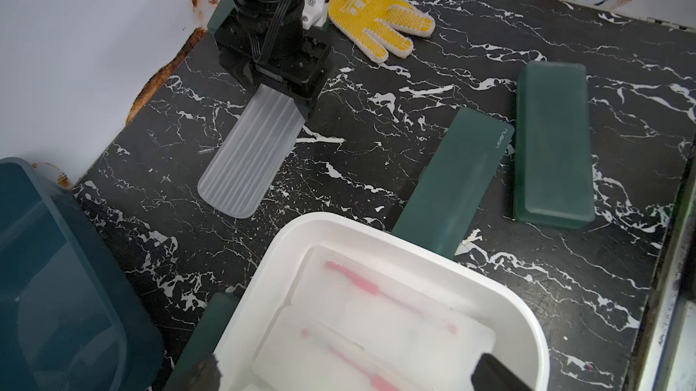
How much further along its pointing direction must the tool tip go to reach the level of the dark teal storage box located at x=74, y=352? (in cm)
Approximately 15.6 cm.
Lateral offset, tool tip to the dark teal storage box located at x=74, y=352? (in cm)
33.7 cm to the left.
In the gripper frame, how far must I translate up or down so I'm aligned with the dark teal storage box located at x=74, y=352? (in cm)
19.3 cm down.
